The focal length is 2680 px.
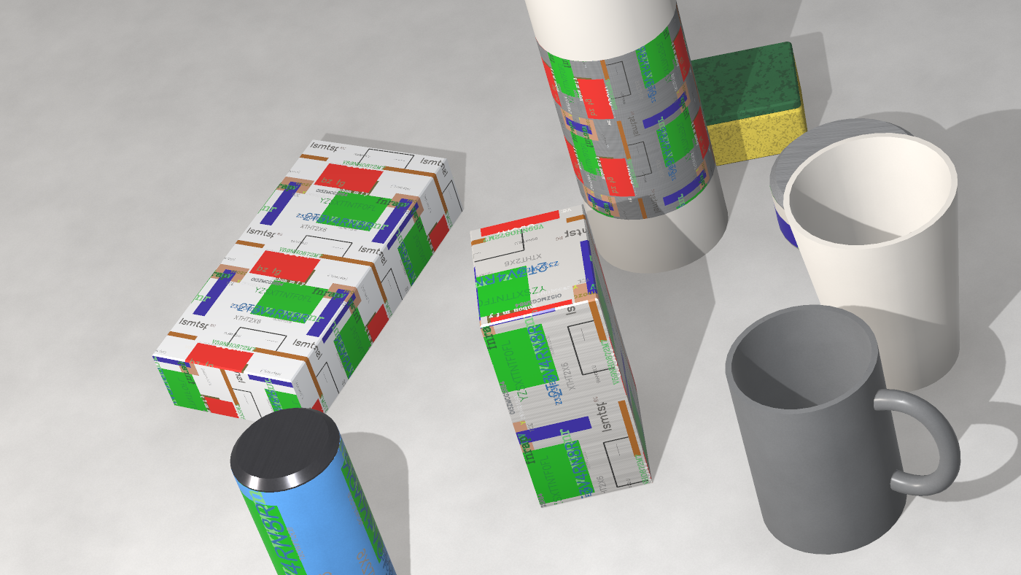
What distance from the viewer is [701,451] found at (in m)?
1.37

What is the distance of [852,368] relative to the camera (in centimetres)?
129.7

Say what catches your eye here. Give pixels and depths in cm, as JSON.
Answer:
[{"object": "mug", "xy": [832, 446], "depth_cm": 124.7}, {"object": "cup", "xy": [895, 272], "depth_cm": 129.5}]

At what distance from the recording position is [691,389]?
1401 millimetres

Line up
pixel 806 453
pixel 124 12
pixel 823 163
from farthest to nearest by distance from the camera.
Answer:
pixel 124 12 → pixel 823 163 → pixel 806 453

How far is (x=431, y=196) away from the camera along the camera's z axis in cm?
151.8

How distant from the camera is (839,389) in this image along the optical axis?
1.31 metres

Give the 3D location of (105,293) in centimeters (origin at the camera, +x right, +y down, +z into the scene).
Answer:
(-23.8, 0.4, 157.6)

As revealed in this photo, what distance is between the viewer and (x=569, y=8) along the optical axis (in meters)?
1.36

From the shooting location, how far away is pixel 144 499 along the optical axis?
143.9cm

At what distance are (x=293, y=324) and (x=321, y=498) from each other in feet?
0.75

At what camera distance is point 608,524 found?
134.5 cm

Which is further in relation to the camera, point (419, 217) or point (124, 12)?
point (124, 12)

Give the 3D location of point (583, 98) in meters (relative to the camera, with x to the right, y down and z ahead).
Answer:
(0.038, -0.098, 1.398)

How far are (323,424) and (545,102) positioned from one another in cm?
41.5

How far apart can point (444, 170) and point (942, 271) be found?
33.4cm

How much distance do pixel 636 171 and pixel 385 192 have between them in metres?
0.17

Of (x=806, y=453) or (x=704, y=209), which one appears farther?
(x=704, y=209)
